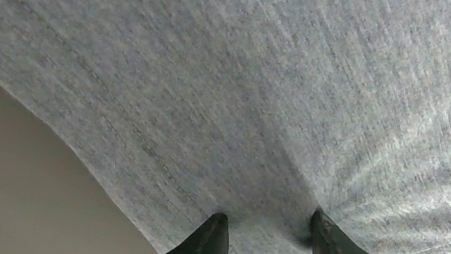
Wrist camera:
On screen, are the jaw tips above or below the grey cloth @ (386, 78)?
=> below
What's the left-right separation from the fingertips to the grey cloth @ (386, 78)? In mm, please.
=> right by 33 mm
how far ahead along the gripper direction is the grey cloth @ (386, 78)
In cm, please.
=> 1.2 cm
